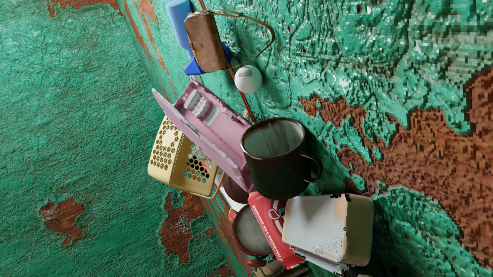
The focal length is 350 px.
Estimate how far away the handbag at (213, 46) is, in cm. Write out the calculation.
Opposite edges: (188, 38), (275, 38)
Real size: about 12.1 cm
Apparent size = 275 - 188 = 87 px
Distance from the camera = focal length * real size / apparent size = 350 * 12.1 / 87 = 48.7 cm
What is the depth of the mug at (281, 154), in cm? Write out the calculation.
Opposite edges: (261, 120), (297, 195)
Real size: about 10.9 cm
Apparent size = sqrt((297 - 261)^2 + (195 - 120)^2) = 83 px
Distance from the camera = focal length * real size / apparent size = 350 * 10.9 / 83 = 46.0 cm
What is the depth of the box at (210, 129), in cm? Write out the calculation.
Opposite edges: (152, 93), (255, 190)
Real size: about 23.2 cm
Apparent size = sqrt((255 - 152)^2 + (190 - 93)^2) = 141 px
Distance from the camera = focal length * real size / apparent size = 350 * 23.2 / 141 = 57.6 cm
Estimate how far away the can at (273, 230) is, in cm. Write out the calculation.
Opposite edges: (255, 192), (294, 267)
Real size: about 14.7 cm
Apparent size = sqrt((294 - 255)^2 + (267 - 192)^2) = 85 px
Distance from the camera = focal length * real size / apparent size = 350 * 14.7 / 85 = 60.5 cm
